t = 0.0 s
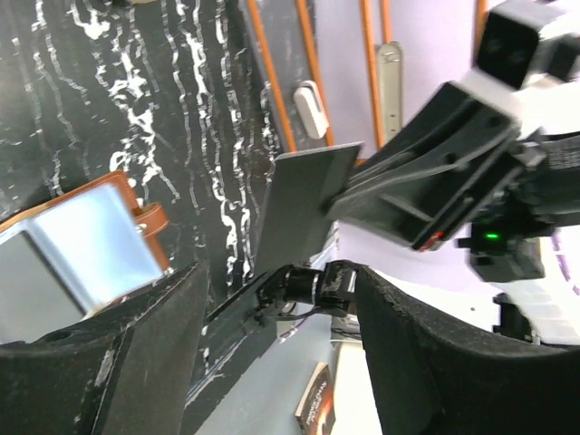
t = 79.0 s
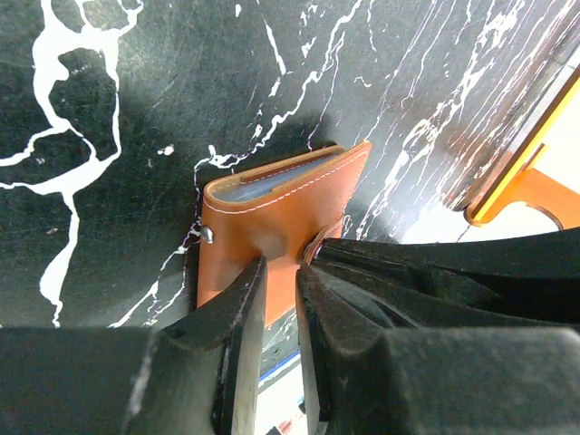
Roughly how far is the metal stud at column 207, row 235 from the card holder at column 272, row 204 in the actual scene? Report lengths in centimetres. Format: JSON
{"estimate_cm": 2.5}
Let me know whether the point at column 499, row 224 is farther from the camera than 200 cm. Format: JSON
{"estimate": false}
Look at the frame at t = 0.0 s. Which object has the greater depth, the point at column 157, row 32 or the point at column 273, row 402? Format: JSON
{"estimate": "point at column 273, row 402"}
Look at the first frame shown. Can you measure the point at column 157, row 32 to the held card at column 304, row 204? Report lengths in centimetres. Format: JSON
{"estimate_cm": 27.4}
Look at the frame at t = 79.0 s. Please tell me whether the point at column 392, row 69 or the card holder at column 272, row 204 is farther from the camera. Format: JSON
{"estimate": "point at column 392, row 69"}
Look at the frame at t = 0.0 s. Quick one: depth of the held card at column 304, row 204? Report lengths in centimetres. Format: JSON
{"estimate_cm": 18.8}
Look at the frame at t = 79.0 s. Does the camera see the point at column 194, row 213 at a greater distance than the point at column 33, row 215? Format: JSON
{"estimate": true}
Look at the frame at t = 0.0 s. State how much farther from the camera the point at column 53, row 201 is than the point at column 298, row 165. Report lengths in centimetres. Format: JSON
{"estimate_cm": 8.8}
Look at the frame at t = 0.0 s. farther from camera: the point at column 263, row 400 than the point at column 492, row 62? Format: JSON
{"estimate": true}
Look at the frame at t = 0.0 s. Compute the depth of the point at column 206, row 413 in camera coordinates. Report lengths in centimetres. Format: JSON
{"estimate_cm": 45.2}
